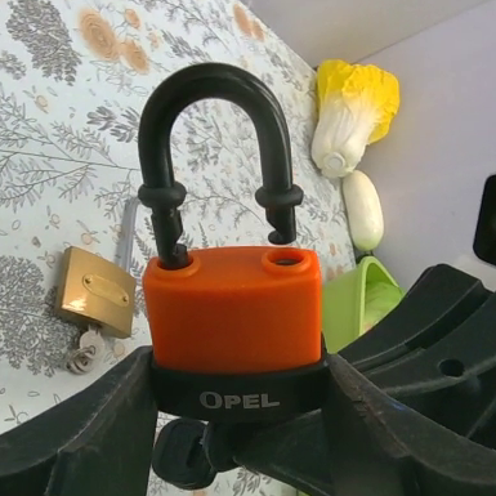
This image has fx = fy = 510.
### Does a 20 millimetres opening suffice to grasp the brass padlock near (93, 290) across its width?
no

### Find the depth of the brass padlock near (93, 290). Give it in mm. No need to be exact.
323

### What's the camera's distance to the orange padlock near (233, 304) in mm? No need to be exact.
117

